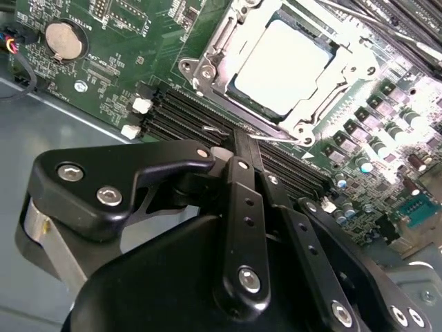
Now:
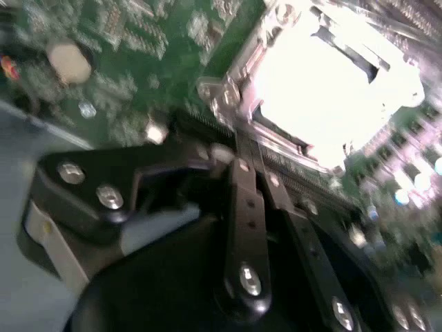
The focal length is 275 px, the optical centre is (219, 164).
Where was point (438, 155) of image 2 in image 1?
[399, 128]
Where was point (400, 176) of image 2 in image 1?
[366, 148]
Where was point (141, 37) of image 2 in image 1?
[127, 16]
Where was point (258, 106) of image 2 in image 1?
[232, 79]
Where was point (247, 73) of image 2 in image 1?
[221, 49]
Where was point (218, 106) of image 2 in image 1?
[197, 80]
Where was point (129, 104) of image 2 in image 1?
[117, 79]
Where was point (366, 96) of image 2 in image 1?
[328, 70]
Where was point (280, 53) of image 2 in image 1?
[249, 30]
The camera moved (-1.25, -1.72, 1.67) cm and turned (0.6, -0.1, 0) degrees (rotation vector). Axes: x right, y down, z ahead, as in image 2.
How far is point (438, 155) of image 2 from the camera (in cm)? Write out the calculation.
Match in image 1: (399, 128)
Lens distortion: small
With the camera's turn undone = (399, 128) rotated by (-0.6, 0.1, 0) degrees = (399, 131)
Shift in x = 399 - 438 = -39 px
Pixels from centre = 399 - 219 = 180 px
Depth = (focal length · move right - pixels from centre · move ahead) / shift = (275 · (-1.25) - 180 · 1.67) / (-39) = (-343.75 - 300.6) / (-39) = -644.35 / (-39) = 16.5 cm
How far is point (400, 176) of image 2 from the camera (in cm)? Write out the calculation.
Match in image 1: (366, 148)
Lens distortion: small
With the camera's turn undone = (366, 148) rotated by (-0.6, 0.1, 0) degrees = (367, 151)
Shift in x = 367 - 400 = -33 px
Pixels from centre = 367 - 219 = 148 px
Depth = (focal length · move right - pixels from centre · move ahead) / shift = (275 · (-1.25) - 148 · 1.67) / (-33) = (-343.75 - 247.16) / (-33) = -590.91 / (-33) = 17.9 cm
